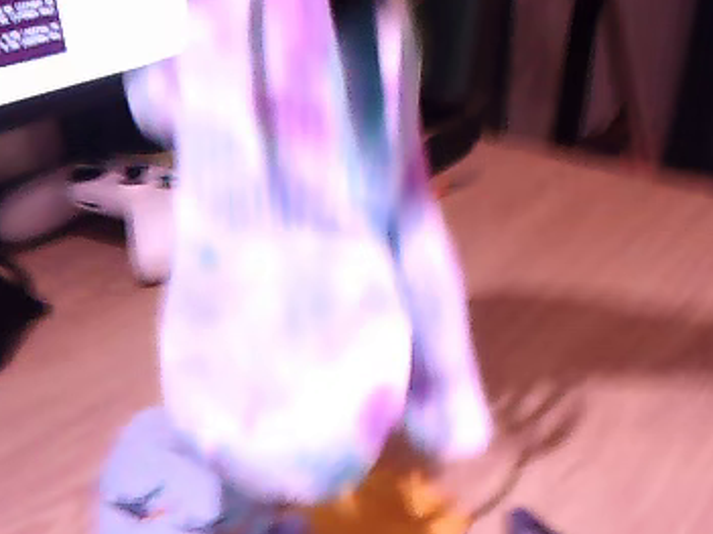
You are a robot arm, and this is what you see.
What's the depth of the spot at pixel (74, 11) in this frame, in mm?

591mm

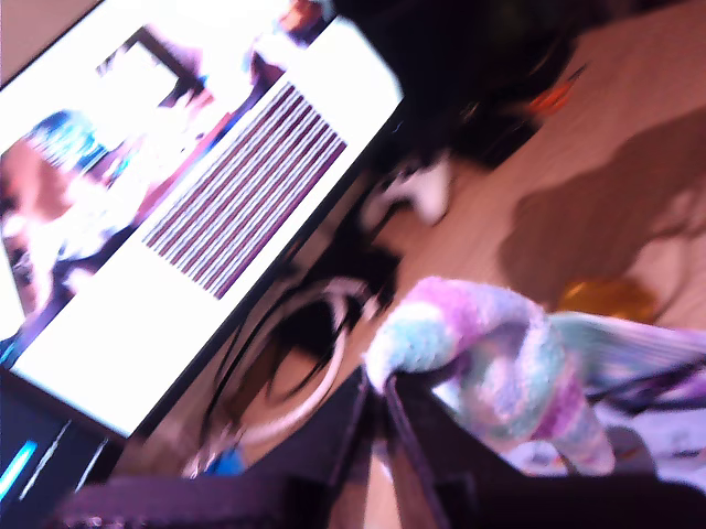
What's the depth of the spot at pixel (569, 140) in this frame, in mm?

594mm

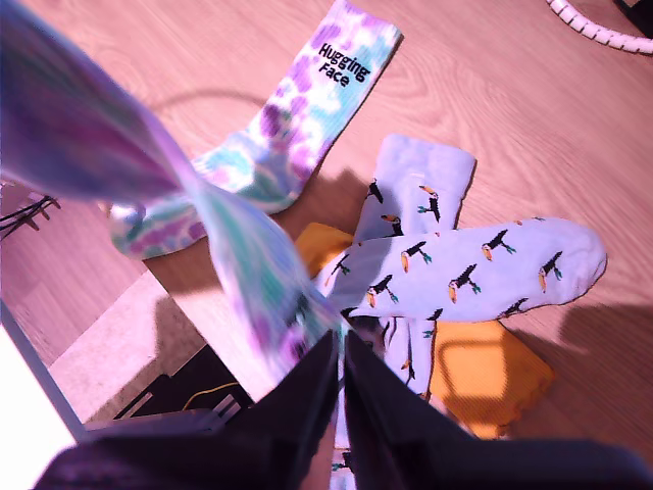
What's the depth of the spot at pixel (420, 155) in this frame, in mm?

384mm

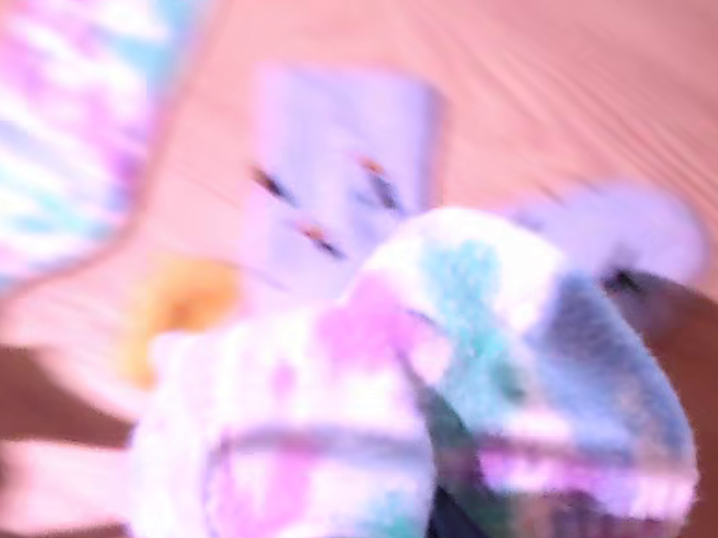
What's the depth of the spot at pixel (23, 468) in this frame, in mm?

376mm

